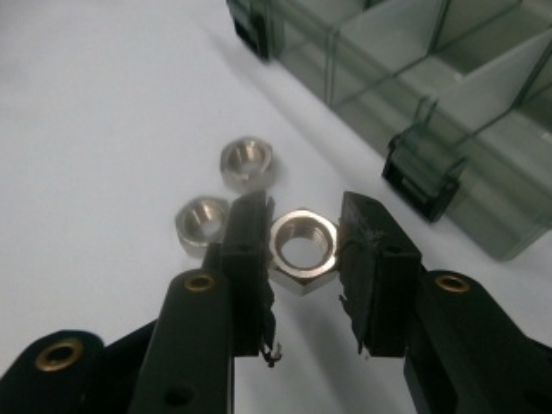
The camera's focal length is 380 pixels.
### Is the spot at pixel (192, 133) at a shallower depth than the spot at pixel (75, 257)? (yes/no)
No.

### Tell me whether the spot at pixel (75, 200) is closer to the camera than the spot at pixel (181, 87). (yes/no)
Yes.

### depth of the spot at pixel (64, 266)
5.7 inches.

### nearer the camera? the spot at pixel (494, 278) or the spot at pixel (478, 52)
The spot at pixel (494, 278).

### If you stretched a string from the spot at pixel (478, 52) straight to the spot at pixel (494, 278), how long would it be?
4.4 inches.

